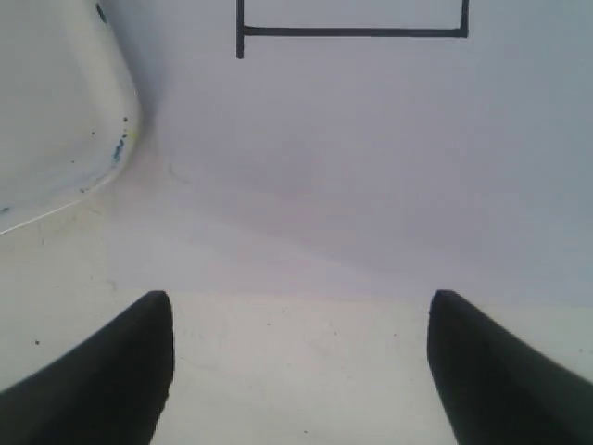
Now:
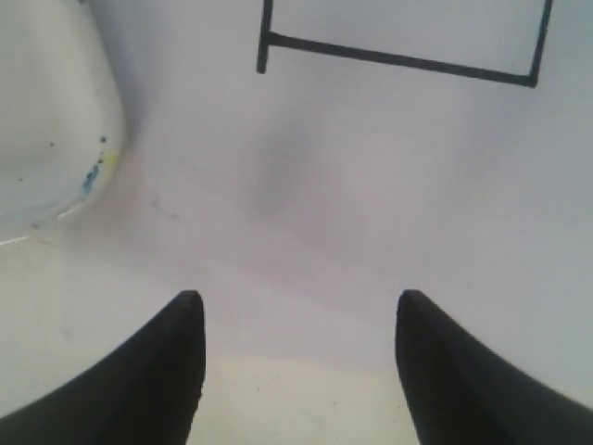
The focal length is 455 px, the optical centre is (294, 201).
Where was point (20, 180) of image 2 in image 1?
[70, 162]
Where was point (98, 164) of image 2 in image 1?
[123, 138]
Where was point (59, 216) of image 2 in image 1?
[98, 181]
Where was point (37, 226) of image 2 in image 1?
[82, 190]
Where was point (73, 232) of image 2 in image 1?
[111, 200]
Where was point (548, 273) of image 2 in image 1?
[509, 197]
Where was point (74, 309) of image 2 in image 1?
[116, 262]
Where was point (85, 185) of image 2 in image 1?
[115, 156]
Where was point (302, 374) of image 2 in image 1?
[303, 305]
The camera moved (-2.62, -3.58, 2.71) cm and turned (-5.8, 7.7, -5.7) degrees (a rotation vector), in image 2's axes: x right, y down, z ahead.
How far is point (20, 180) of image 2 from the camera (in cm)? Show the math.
Same point in image 1: (70, 162)
Lens distortion: small
With the camera's turn undone = (70, 162) rotated by (5.8, -7.7, 5.7) degrees = (-9, 82)
Parallax in y = 82 − 180 = -98 px
Pixels from centre = 82 − 201 = -119 px
Depth = (focal length × move down − pixels from centre × move ahead) ÷ parallax = (455 × (-3.58) − (-119) × 2.71) ÷ (-98) = (-1628.9 − (-322.49)) ÷ (-98) = -1306.41 ÷ (-98) = 13.3 cm
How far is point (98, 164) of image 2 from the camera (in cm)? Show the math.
Same point in image 1: (123, 138)
Lens distortion: small
With the camera's turn undone = (123, 138) rotated by (5.8, -7.7, 5.7) degrees = (55, 63)
Parallax in y = 63 − 164 = -101 px
Pixels from centre = 63 − 201 = -138 px
Depth = (focal length × move down − pixels from centre × move ahead) ÷ parallax = (455 × (-3.58) − (-138) × 2.71) ÷ (-101) = (-1628.9 − (-373.98)) ÷ (-101) = -1254.92 ÷ (-101) = 12.4 cm
